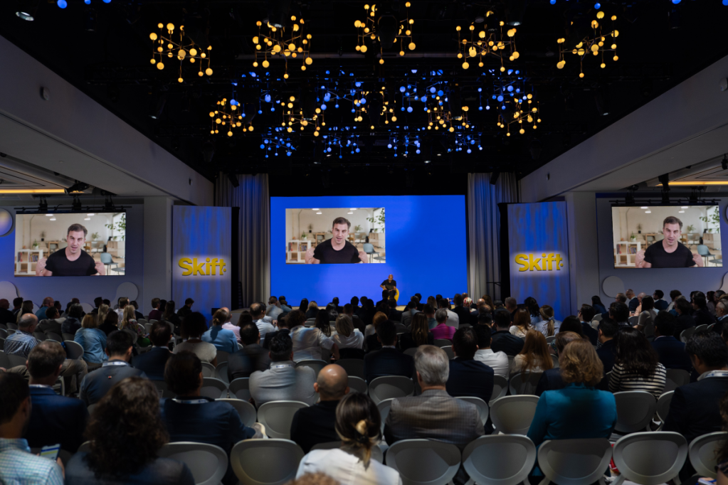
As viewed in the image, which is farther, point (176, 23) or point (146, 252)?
point (146, 252)

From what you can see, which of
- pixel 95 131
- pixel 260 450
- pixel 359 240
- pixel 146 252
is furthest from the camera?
pixel 359 240

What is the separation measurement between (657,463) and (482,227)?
1403 cm

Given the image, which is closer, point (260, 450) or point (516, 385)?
point (260, 450)

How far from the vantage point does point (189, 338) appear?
5523 millimetres

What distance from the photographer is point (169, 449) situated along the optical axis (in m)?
2.55

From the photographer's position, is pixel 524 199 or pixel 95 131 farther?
pixel 524 199

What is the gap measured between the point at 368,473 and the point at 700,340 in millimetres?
2517

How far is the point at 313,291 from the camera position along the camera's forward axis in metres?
16.3

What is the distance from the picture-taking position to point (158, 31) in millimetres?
9984

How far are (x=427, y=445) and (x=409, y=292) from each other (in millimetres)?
13713

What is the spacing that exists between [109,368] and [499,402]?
9.35 feet

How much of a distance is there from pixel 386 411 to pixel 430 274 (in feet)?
42.2

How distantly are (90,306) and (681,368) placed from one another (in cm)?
1424

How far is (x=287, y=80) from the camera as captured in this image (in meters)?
9.82

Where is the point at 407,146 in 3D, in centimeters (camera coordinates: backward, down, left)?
(-1415, -264, -120)

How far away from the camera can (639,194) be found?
566 inches

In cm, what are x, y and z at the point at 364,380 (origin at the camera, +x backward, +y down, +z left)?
(-468, 126, 0)

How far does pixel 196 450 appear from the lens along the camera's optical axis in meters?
2.60

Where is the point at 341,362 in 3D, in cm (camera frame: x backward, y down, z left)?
(-513, 120, 23)

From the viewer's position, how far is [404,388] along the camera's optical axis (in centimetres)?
429

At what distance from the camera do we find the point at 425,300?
1691 cm

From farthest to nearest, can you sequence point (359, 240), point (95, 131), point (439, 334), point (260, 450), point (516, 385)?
point (359, 240), point (95, 131), point (439, 334), point (516, 385), point (260, 450)
